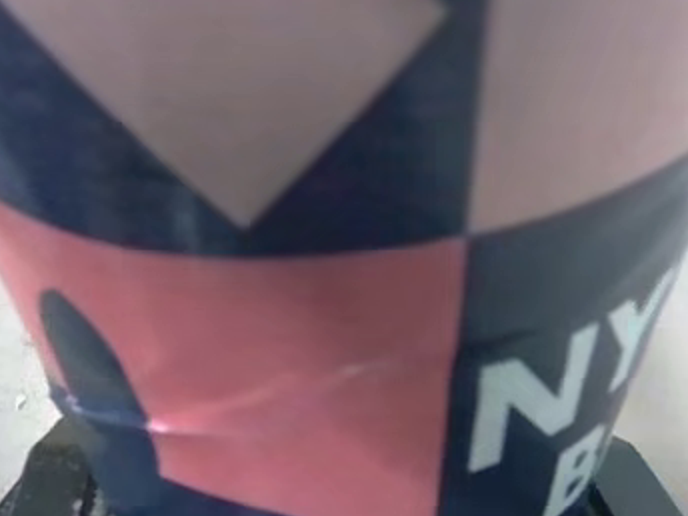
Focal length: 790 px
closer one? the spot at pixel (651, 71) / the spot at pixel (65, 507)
the spot at pixel (651, 71)
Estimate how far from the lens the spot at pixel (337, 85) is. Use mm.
35 mm
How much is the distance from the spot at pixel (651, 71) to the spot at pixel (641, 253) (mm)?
12 mm
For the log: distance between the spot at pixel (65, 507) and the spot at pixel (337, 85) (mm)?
43 mm
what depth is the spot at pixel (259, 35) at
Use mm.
34 mm
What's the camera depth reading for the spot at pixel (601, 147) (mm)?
41 mm
